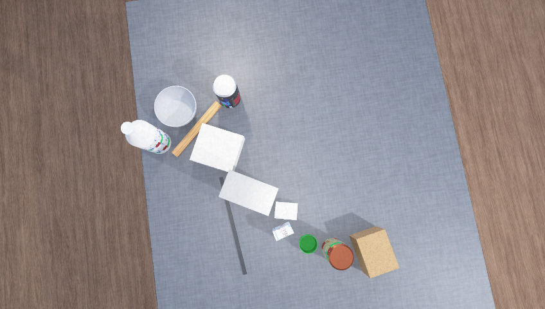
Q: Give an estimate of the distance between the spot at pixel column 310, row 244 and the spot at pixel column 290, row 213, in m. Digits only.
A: 0.11
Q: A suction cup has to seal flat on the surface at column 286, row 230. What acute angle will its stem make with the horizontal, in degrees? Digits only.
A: 89
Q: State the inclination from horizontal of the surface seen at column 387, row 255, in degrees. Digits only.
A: 0
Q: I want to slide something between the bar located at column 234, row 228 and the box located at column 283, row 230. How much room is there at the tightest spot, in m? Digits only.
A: 0.10
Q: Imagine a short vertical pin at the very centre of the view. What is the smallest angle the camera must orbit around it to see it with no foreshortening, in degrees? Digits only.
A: 83
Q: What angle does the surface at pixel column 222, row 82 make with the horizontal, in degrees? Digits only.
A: 0
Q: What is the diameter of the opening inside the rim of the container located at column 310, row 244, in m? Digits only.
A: 0.05
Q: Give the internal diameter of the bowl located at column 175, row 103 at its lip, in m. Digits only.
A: 0.12
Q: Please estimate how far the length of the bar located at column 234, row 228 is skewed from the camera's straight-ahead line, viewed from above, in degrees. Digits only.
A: 14
